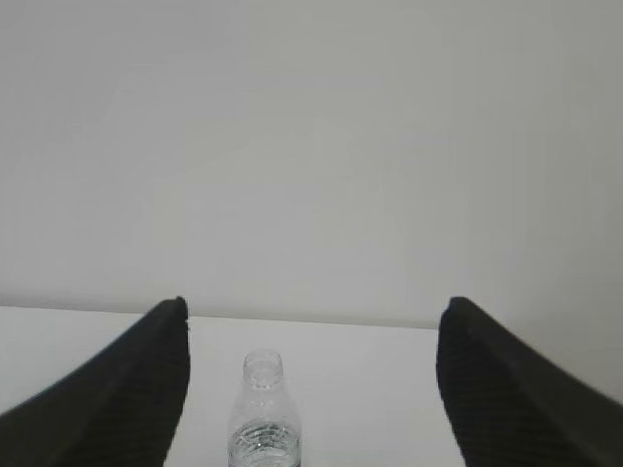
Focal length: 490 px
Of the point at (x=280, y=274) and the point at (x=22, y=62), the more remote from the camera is the point at (x=280, y=274).
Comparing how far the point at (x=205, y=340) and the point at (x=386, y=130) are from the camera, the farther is the point at (x=205, y=340).
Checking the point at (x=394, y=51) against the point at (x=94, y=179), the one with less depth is the point at (x=394, y=51).
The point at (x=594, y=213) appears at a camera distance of 22.9 in.
